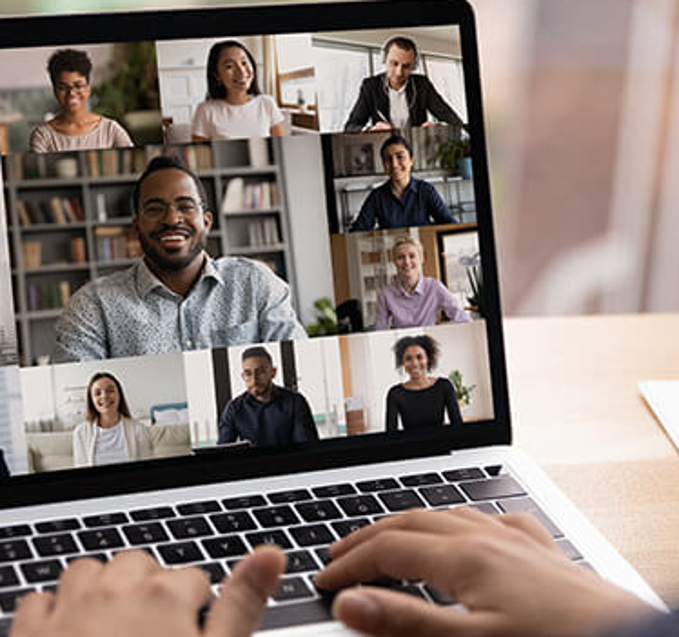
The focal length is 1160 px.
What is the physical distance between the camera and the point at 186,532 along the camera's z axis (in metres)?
0.64

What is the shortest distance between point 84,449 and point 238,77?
9.6 inches

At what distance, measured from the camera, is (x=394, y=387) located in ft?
2.40

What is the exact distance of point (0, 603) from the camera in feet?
1.83

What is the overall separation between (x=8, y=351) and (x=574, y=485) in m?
0.37

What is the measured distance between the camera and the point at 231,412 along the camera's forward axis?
27.7 inches

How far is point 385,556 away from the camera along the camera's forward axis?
568mm

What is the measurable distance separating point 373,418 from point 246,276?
0.12 m

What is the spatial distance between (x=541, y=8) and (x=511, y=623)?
6.67 ft

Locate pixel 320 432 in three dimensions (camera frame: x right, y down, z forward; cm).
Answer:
(-1, 7, 72)

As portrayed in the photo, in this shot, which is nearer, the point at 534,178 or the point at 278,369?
the point at 278,369

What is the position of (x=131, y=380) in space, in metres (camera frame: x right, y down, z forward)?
(-0.12, 0.04, 0.68)

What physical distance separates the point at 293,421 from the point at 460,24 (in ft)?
0.91

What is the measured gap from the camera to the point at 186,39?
2.31 feet

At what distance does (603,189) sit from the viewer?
8.56 feet

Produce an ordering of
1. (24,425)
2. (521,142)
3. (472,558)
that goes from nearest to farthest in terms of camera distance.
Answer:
(472,558) → (24,425) → (521,142)

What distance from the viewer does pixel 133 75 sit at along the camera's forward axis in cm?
69

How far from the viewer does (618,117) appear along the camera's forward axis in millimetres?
2526

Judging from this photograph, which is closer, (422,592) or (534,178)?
(422,592)

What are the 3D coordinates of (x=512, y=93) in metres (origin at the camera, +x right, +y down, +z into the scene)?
(0.36, -0.47, 2.45)

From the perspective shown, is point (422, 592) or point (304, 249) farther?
point (304, 249)

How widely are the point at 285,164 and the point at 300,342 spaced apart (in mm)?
110

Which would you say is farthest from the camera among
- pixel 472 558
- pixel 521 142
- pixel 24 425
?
pixel 521 142
